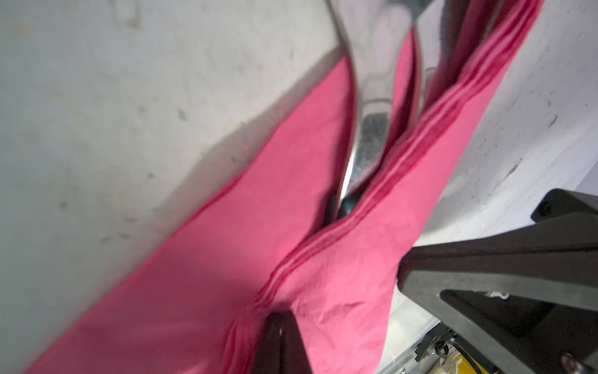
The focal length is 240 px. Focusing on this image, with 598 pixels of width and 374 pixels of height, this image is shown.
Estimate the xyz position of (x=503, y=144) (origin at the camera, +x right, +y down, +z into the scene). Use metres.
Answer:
(0.116, -0.023, 0.145)

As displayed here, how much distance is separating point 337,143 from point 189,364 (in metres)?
0.080

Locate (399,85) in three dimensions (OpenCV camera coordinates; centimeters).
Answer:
(2.6, -2.5, 6.6)

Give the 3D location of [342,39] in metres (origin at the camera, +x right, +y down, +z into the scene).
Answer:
(0.010, -0.031, 0.055)

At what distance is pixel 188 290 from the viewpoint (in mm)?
61

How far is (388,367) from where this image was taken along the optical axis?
298 millimetres

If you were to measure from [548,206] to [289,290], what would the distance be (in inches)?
5.66

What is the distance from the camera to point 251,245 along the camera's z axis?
6.5 centimetres

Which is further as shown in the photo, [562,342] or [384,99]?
[562,342]

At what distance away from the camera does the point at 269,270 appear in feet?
0.242

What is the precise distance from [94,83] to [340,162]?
2.16 inches

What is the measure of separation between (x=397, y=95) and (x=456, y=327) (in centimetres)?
10.1

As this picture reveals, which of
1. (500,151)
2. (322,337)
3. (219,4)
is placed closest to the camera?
(219,4)

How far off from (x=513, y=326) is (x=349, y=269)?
0.090 metres

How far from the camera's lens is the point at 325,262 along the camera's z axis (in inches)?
3.12

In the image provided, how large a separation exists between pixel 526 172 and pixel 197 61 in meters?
0.259

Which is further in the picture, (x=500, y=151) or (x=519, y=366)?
(x=500, y=151)

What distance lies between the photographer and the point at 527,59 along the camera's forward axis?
0.366 feet

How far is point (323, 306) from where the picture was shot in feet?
0.290

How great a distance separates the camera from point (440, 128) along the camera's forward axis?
2.87 inches

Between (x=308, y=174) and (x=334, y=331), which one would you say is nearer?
(x=308, y=174)

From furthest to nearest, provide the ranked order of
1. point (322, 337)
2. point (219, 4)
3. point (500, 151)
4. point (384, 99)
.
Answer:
point (500, 151) > point (322, 337) > point (384, 99) > point (219, 4)

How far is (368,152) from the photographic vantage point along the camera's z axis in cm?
6.8
